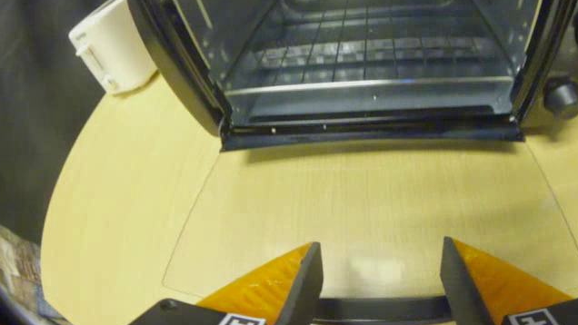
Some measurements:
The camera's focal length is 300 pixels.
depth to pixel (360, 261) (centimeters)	19.5
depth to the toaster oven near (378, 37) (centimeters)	29.4
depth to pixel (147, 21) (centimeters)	16.7
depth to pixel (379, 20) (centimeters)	30.4
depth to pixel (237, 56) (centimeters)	26.1
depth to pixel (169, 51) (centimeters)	19.1
